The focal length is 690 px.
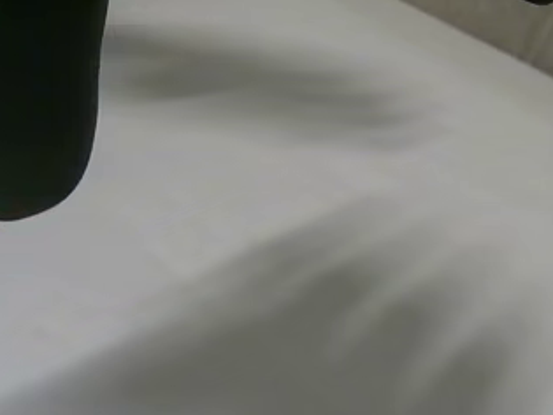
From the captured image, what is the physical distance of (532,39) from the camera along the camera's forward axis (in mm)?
652

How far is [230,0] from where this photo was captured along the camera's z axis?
469 mm

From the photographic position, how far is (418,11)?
706mm

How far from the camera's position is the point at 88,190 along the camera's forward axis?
9.40 inches
